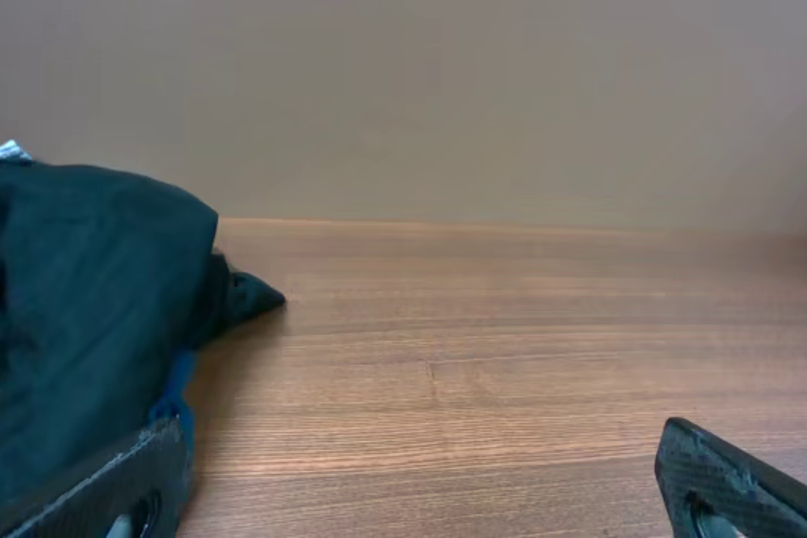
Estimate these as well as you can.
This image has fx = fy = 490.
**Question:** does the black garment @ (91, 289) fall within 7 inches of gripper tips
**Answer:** No

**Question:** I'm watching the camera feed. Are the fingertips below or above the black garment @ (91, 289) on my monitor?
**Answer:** Below

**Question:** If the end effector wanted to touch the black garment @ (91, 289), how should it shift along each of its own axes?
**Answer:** 7.7 inches to the left, 2.4 inches down, 7.0 inches forward

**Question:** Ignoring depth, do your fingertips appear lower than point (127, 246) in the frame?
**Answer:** Yes

